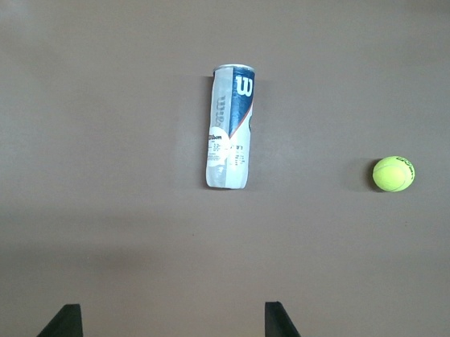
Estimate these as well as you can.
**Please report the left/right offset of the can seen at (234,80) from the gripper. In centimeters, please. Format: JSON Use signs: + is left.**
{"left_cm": -8.3}

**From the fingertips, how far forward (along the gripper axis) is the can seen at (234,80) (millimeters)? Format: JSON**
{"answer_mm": 387}

